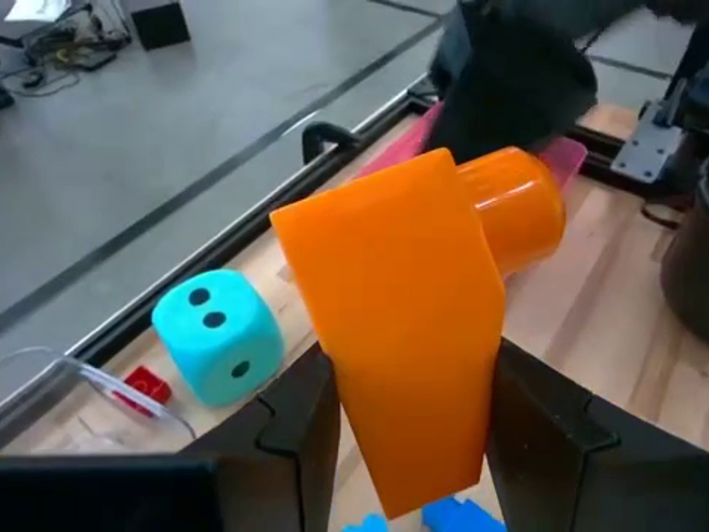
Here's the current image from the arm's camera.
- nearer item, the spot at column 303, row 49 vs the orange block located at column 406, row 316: orange block located at column 406, row 316
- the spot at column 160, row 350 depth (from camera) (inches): 17.5
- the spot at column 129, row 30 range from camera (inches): 122.4
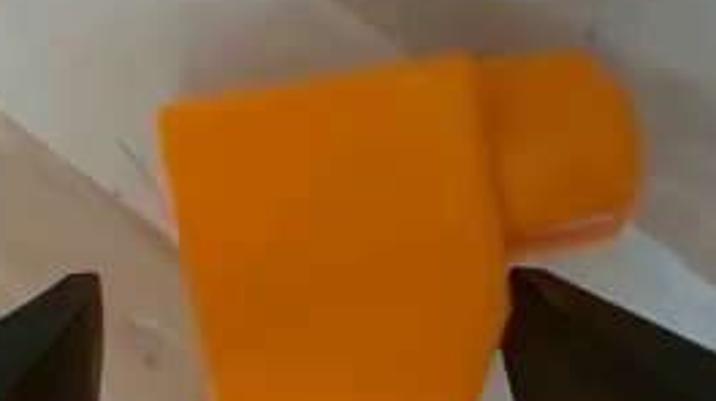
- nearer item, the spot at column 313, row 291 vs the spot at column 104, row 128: spot at column 313, row 291
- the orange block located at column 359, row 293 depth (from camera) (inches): 4.0
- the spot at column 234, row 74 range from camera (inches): 5.1
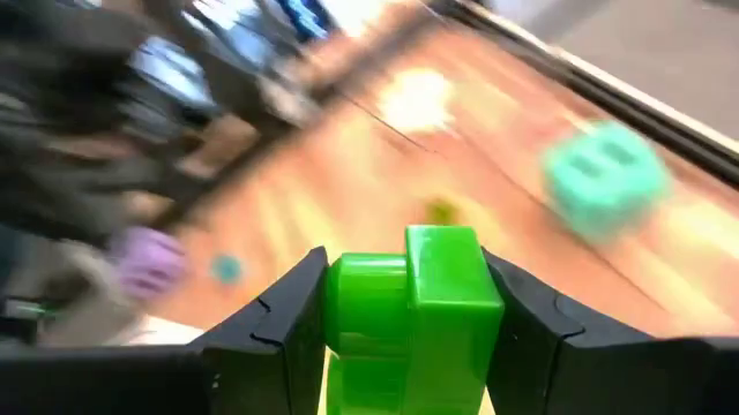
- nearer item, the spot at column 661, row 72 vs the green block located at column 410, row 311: green block located at column 410, row 311
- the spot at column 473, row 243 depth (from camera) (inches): 3.7
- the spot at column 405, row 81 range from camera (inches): 24.2
